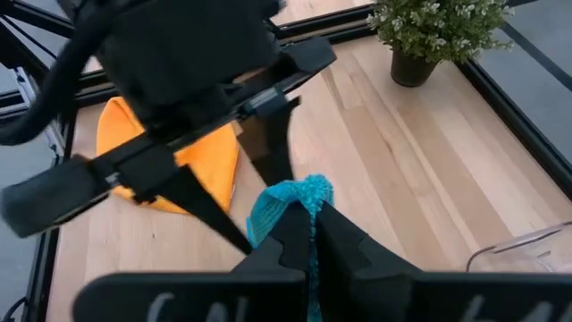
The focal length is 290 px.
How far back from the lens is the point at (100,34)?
About 110 millimetres
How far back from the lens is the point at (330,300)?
About 77 millimetres
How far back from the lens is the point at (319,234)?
About 84 millimetres
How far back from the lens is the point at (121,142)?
About 487 millimetres
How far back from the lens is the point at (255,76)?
About 187 millimetres
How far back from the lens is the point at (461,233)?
About 384 millimetres
